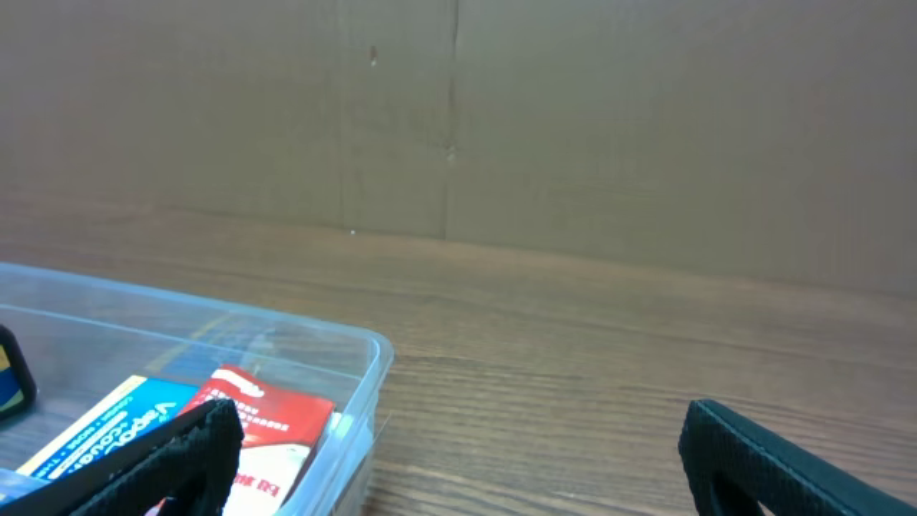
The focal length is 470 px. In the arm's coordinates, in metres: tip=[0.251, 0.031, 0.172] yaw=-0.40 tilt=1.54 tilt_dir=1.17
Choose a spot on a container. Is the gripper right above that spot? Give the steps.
Container: at (103, 330)
Spot straight below the gripper: below the image
Gap right in the image ≈ -0.238 m
Gap up in the image ≈ 0.195 m
Image right, in the arm's axes = (cos(yaw), sin(yaw)) = (cos(-0.40), sin(-0.40)) = (0.921, -0.389)
Image up, in the arm's axes = (-sin(yaw), cos(yaw)) = (0.389, 0.921)
Move = gap right × image right + gap up × image up = -0.238 × (0.921, -0.389) + 0.195 × (0.389, 0.921) = (-0.143, 0.272) m
Goal = tip + move = (0.251, 0.031) + (-0.143, 0.272) = (0.108, 0.303) m
Distance to move = √((-0.143)² + 0.272²) = 0.307 m
Lined up (within 0.02 m)? 0.307 ≥ 0.02, so no
